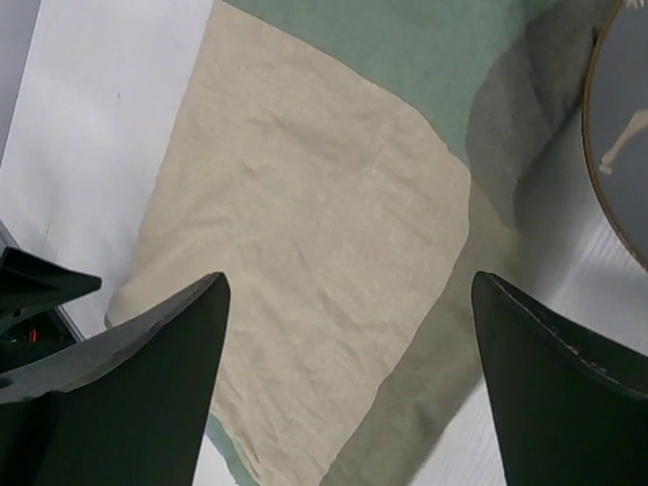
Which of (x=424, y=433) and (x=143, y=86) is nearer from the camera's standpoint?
(x=424, y=433)

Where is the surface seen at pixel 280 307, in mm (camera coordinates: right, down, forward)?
(-32, 49, 407)

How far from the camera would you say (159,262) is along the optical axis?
0.49 metres

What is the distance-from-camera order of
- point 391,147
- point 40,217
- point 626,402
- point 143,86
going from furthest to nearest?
point 40,217, point 143,86, point 391,147, point 626,402

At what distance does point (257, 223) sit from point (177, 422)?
0.31 meters

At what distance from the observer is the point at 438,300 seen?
0.32 meters

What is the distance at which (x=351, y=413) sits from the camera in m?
0.36

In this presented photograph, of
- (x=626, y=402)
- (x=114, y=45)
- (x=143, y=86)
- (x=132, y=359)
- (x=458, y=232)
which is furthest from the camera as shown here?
(x=114, y=45)

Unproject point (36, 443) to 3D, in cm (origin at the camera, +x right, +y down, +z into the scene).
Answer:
(-3.3, 2.3, 6.4)

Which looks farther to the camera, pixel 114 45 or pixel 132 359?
pixel 114 45

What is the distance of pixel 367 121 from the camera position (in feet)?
1.17

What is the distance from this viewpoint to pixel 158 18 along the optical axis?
1.823 ft

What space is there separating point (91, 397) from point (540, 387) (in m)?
0.07

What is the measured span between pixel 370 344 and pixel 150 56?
15.78 inches

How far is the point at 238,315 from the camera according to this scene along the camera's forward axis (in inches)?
17.41

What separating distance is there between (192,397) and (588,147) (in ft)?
0.73

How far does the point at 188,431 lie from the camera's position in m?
0.12

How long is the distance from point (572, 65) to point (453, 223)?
0.11 metres

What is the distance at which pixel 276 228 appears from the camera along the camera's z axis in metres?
0.41

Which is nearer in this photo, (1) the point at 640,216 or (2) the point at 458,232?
(1) the point at 640,216

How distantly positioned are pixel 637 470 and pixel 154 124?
55.3 cm

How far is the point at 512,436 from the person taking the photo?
0.12 meters

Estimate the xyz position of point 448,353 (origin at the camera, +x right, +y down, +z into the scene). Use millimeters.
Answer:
(75, 66, 316)
